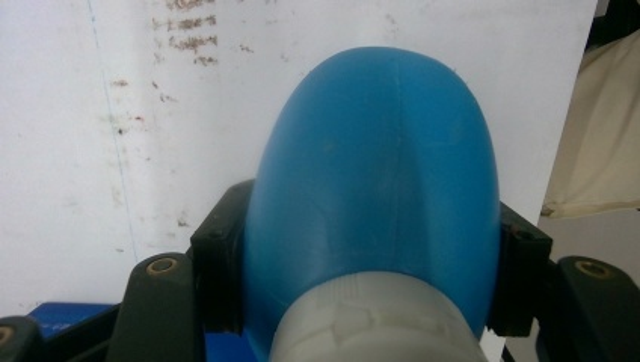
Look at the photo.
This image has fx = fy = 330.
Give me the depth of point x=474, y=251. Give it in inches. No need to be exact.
3 in.

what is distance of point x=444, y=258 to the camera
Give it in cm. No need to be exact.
7 cm.

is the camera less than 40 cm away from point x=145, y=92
yep

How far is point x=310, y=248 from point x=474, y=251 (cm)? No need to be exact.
That's roughly 4 cm.

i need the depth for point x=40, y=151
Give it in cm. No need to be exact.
23 cm.

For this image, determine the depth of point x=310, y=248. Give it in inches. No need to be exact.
Somewhere near 3 in.

